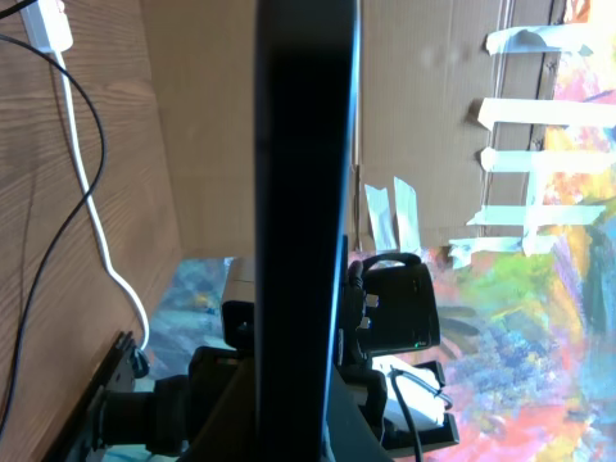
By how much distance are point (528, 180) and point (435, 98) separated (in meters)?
0.309

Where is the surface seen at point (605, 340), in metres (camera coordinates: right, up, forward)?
(0.823, -0.306, 1.217)

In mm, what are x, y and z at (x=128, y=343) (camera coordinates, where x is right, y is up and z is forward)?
(-281, -176, 633)

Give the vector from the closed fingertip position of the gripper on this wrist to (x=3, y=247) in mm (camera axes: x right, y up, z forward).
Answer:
(-290, 18, 289)

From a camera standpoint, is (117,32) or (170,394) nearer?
(170,394)

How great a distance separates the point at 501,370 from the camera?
1245 millimetres

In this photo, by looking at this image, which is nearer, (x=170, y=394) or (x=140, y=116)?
(x=170, y=394)

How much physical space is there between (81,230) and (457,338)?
40.06 inches

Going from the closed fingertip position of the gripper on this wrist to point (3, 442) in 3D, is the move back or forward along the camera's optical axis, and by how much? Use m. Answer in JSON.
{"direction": "forward", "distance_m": 0.272}

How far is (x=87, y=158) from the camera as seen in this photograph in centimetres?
56.1

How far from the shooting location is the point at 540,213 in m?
1.055

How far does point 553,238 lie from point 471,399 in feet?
1.769

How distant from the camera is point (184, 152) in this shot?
3.083 ft

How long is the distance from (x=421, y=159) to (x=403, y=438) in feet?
2.165

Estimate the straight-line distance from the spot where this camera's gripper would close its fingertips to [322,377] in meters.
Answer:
0.041

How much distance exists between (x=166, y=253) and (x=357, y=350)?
2.295ft

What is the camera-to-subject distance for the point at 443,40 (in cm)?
88.2

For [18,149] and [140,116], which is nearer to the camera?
[18,149]

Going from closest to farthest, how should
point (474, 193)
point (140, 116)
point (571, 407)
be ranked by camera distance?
point (140, 116)
point (474, 193)
point (571, 407)

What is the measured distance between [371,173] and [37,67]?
2.285 ft

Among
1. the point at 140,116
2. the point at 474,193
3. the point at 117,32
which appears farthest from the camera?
the point at 474,193

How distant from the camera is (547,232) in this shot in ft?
3.537

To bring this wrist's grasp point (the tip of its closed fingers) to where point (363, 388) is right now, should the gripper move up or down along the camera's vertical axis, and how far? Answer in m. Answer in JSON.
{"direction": "down", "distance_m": 0.047}

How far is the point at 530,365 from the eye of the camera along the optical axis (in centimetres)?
124.2

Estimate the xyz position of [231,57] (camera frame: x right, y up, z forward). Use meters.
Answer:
(-0.162, 0.368, 0.871)

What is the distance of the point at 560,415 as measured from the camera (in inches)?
51.60

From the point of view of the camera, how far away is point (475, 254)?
108.9 centimetres
